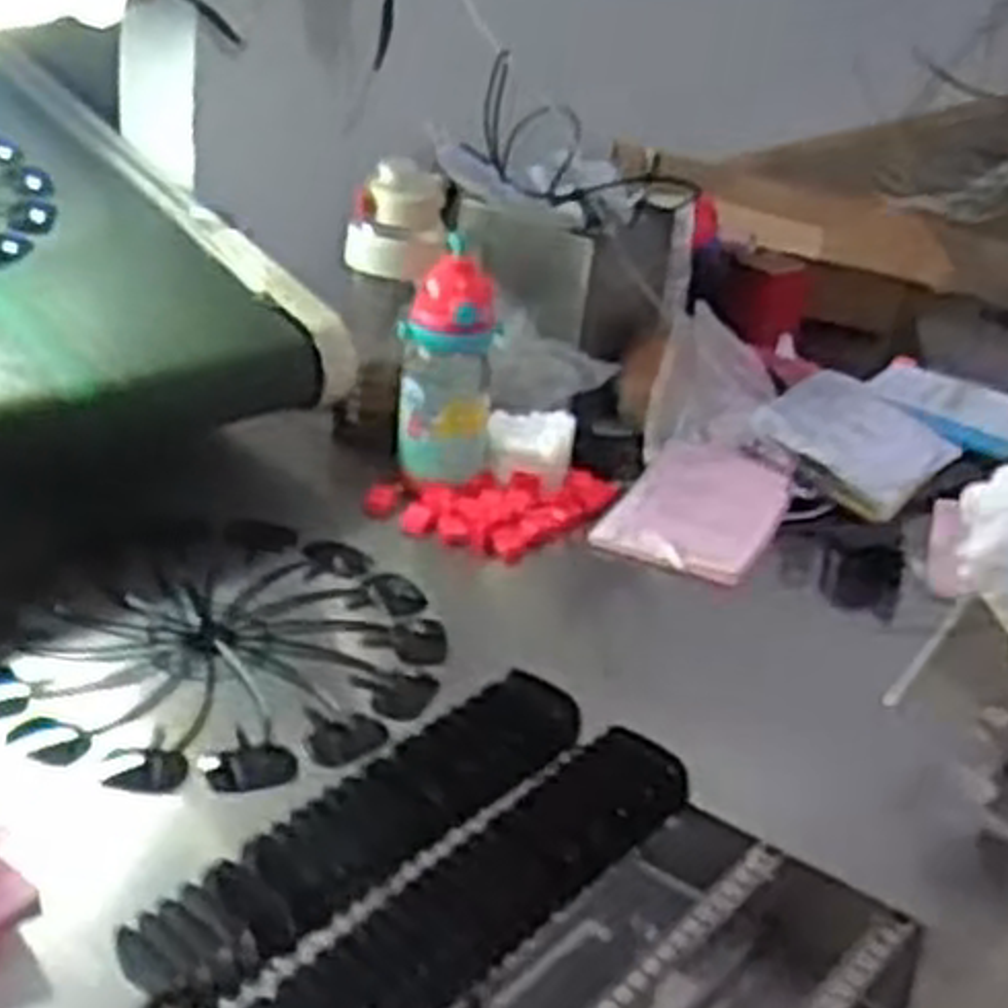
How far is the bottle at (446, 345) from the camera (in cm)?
129.0
